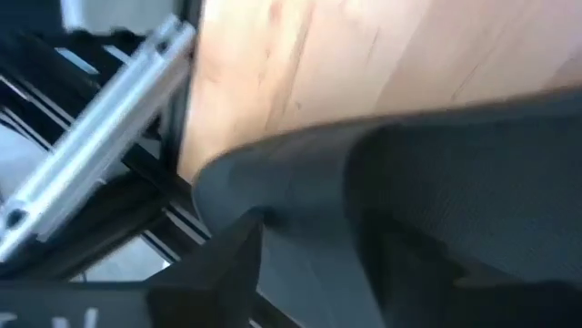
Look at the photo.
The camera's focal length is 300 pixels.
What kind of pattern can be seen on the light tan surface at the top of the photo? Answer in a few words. Streaky wood grain
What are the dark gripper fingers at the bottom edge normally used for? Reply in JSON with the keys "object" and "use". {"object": "gripper fingers", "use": "grasping and holding things"}
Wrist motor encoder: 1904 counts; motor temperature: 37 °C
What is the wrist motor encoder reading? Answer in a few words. 1904 counts
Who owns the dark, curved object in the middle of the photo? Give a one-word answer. Unknown
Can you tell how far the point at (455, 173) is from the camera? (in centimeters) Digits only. 11.0
